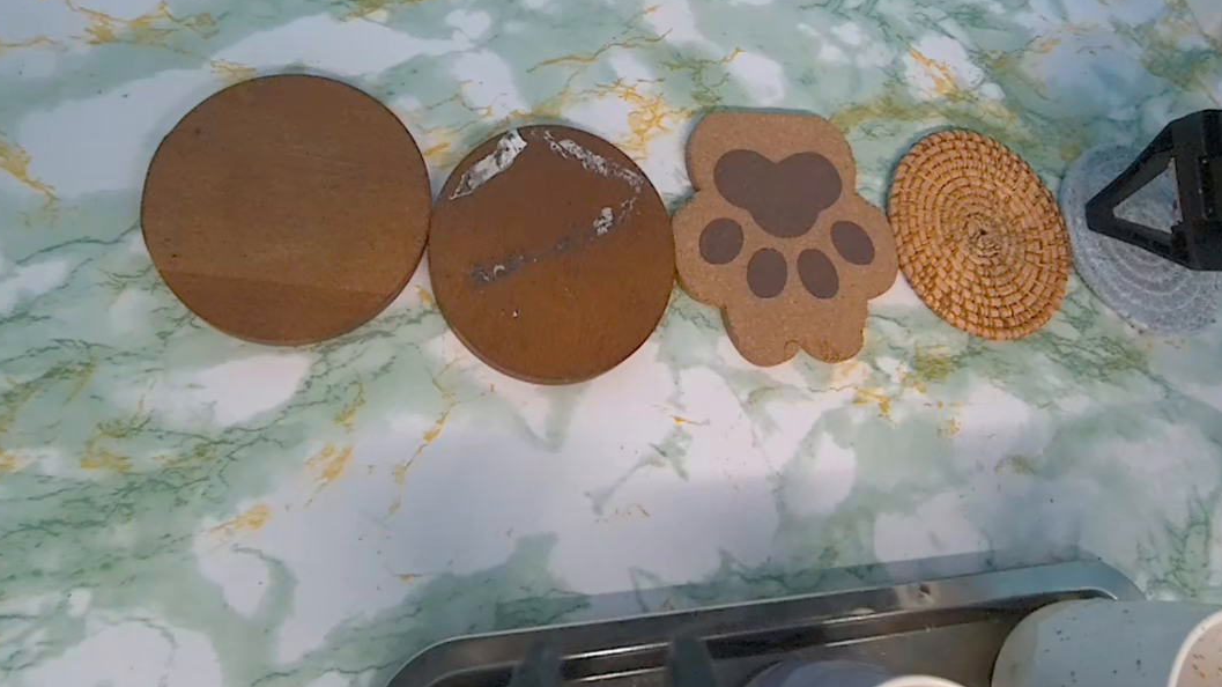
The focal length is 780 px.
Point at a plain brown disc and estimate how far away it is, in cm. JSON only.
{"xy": [288, 182], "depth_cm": 32.0}
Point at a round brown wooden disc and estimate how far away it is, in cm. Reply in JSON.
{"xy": [550, 220], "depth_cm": 34.3}
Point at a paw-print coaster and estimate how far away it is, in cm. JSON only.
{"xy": [782, 239], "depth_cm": 37.5}
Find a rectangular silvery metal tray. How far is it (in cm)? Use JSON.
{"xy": [935, 625], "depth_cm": 33.4}
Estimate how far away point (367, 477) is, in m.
0.302
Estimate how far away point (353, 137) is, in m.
0.332
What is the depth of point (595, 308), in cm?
33.6
